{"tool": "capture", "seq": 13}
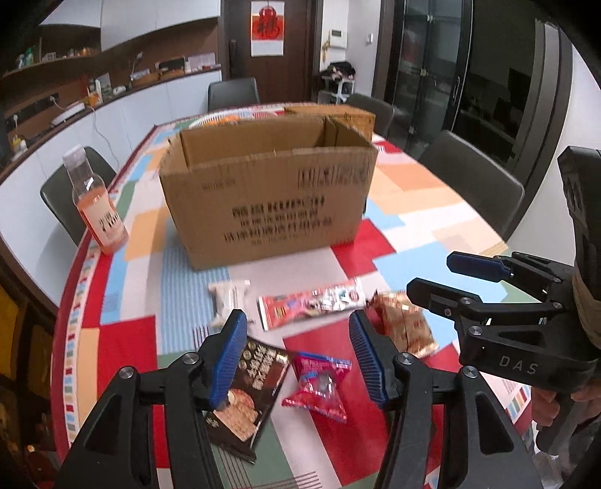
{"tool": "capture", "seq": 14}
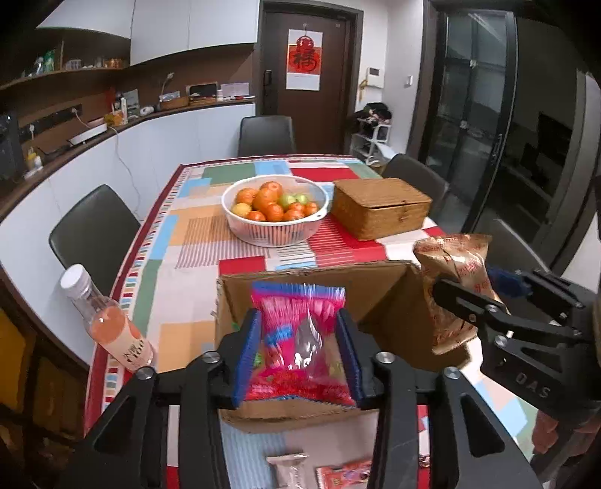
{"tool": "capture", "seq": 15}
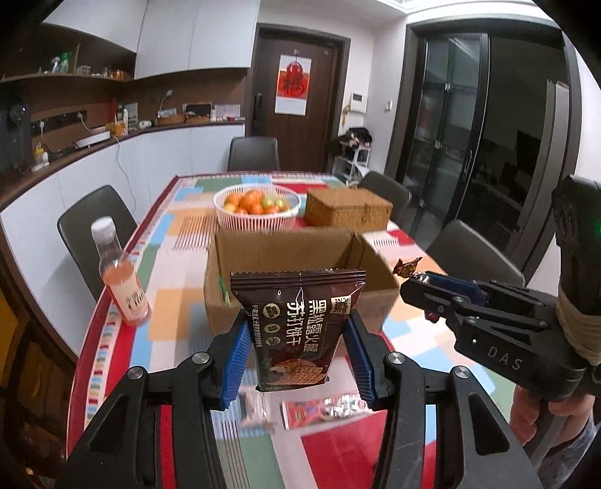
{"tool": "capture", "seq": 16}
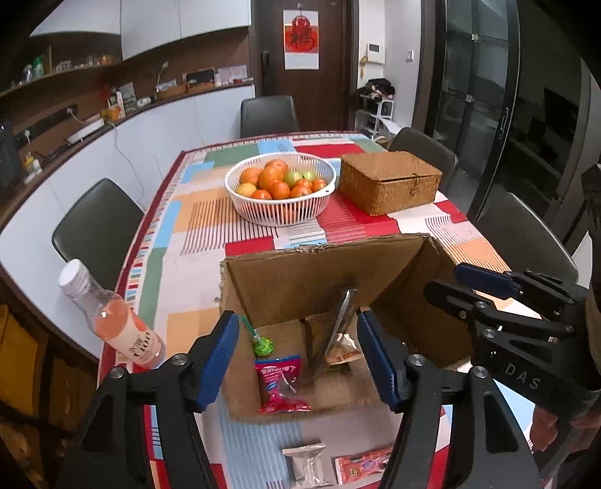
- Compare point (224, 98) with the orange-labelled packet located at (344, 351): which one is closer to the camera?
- the orange-labelled packet located at (344, 351)
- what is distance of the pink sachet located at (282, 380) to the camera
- approx. 234mm
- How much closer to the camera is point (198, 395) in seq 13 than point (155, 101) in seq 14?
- 1346mm
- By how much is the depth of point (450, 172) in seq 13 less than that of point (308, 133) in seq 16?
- 418mm
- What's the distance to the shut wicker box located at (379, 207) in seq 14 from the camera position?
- approx. 495mm
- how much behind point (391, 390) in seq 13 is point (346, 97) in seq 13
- approx. 1739mm
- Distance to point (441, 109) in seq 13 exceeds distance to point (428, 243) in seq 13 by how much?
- approx. 784mm
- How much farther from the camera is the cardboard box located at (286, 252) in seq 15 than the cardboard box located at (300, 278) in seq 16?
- 121mm
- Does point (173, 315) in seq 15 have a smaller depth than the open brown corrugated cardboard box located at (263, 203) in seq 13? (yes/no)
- no
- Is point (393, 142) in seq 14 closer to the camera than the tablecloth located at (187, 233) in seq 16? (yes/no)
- no
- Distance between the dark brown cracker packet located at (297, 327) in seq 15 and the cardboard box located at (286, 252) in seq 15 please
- approx. 264mm
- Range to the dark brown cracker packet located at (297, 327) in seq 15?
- approx. 109mm
